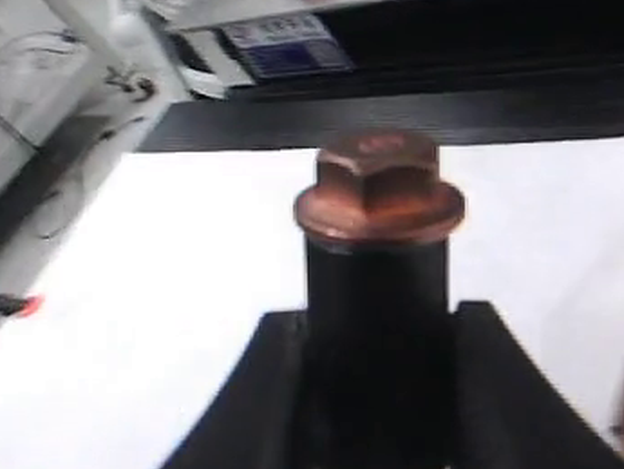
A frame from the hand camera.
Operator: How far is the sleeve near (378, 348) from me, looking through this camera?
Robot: approx. 10.1 cm
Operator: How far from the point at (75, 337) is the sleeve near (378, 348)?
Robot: approx. 61.4 cm
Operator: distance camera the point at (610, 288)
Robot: approx. 44.3 cm
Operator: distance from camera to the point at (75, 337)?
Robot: approx. 68.4 cm
